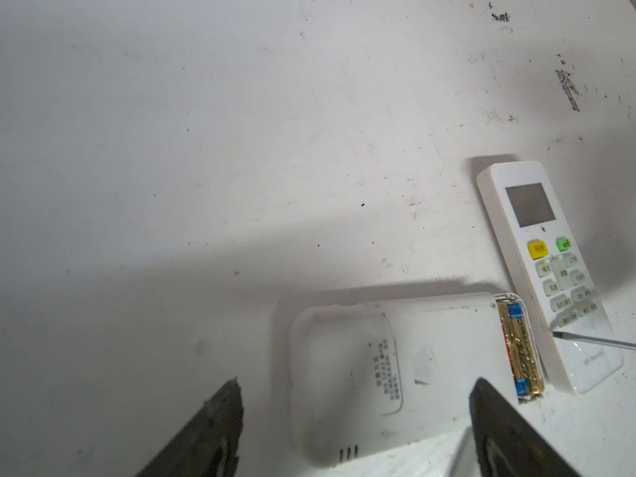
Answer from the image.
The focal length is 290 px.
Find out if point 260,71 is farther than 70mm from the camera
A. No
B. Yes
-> B. Yes
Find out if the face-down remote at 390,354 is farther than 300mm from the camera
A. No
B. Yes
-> A. No
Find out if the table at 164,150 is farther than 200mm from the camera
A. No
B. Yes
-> A. No
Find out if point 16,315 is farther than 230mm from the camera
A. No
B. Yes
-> A. No
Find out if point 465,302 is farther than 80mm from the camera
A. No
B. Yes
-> B. Yes
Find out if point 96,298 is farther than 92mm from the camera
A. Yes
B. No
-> A. Yes
